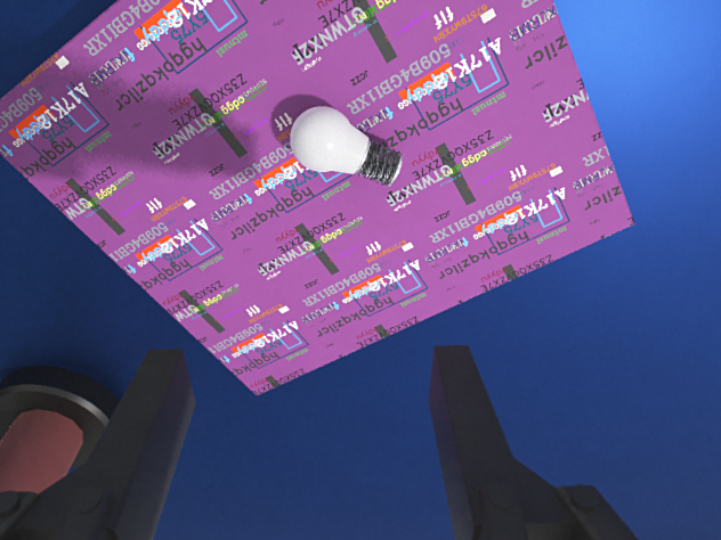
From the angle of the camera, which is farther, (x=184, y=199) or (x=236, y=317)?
(x=236, y=317)

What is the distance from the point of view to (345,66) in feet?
0.694

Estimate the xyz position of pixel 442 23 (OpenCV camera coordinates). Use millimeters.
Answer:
(32, -99, 203)

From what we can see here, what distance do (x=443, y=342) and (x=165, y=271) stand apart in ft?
0.587

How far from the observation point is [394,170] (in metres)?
0.219

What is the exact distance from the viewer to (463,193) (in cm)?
24.6

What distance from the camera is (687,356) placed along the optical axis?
13.74 inches

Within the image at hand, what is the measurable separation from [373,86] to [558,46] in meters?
0.076

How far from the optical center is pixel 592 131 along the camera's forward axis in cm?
23.0

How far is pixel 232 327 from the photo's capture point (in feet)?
0.959

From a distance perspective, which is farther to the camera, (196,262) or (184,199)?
(196,262)

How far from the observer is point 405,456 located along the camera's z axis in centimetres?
40.7

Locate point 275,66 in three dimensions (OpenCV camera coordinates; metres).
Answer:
(-0.036, -0.085, 0.211)

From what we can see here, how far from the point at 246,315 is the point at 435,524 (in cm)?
30.1

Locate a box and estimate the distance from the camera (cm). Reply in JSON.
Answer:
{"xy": [227, 182], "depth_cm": 24.0}

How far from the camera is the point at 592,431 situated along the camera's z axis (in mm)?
393

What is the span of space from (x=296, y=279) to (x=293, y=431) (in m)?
0.165

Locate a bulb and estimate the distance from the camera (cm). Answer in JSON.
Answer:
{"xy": [341, 147], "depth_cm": 20.6}
